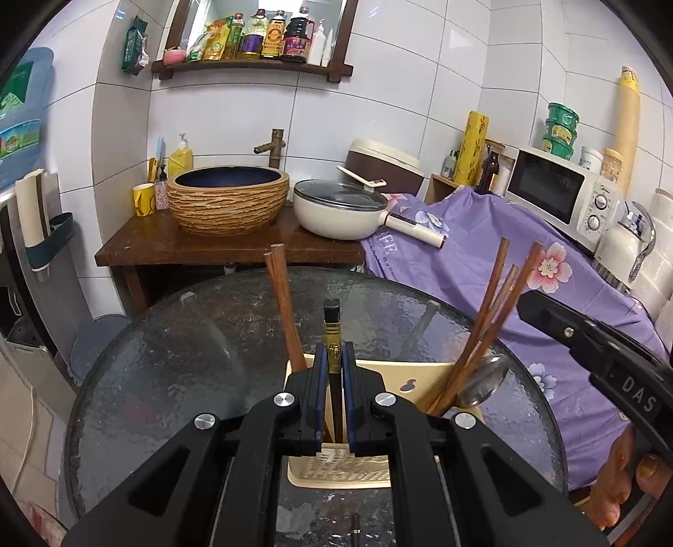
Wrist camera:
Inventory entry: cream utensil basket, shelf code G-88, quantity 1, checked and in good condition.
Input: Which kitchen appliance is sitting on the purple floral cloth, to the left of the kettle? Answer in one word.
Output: Microwave
Input: In this picture, how far from the camera is the cream plastic utensil holder located at <400, 381>?
Output: 20.2 cm
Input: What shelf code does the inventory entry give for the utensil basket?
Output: The shelf code for the utensil basket is G-88.
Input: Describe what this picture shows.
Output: A black gripper reaches over a round dark glass table in a white-tiled kitchen, holding a slim black and gold object above a cream basket of utensils.
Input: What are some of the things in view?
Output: Gripper, basket, wooden utensils, spoon, pan, basin, microwave, kettle, bottles
Input: From the camera's point of view, how much farther is point <312, 127> than the white lidded pan located at <340, 210>?
Output: 24.4 cm
Input: I need to know if the purple floral cloth located at <483, 261> is closer than 100 cm to the camera. Write 1 for yes and 0 for no.
Output: 1
